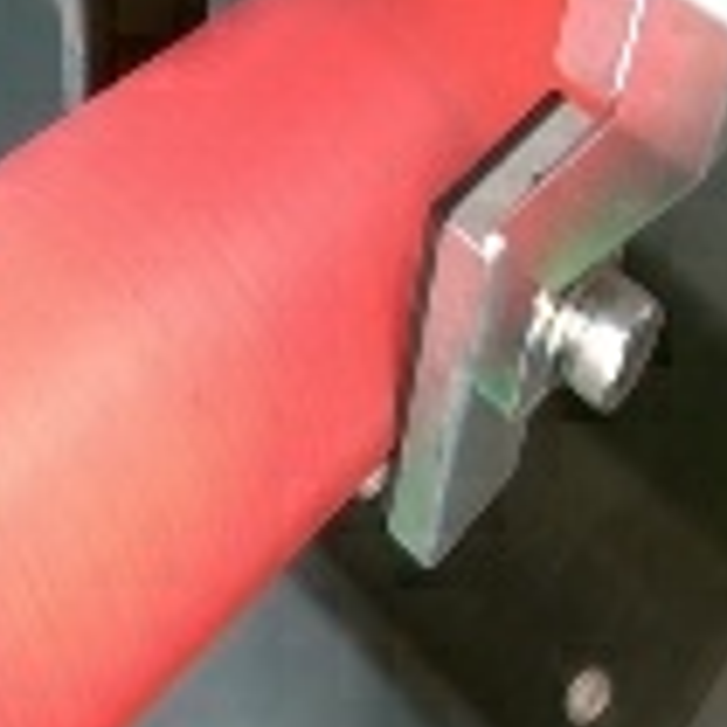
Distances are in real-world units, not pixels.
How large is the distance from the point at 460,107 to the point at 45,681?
3.27 inches

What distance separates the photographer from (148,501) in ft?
0.378

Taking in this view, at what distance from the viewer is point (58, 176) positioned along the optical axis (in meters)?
0.129

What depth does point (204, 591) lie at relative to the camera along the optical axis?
0.124m

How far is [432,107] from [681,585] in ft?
0.596

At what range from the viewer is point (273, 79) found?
0.477 feet

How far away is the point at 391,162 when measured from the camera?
0.146m

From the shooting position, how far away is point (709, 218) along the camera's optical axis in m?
0.336

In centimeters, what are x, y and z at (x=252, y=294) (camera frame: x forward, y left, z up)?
(12.8, 1.3, 0.6)

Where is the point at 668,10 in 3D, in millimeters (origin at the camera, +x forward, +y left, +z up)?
(110, -28, 24)

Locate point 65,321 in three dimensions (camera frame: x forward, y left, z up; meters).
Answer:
(0.115, 0.032, 0.003)

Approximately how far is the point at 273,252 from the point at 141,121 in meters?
0.022

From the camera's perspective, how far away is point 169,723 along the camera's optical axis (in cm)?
31.8

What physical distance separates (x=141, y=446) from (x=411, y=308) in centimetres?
4.2

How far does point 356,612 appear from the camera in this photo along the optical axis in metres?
0.261

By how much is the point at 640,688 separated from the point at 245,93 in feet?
0.652

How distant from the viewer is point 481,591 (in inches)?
12.15

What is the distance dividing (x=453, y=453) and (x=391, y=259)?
0.072ft
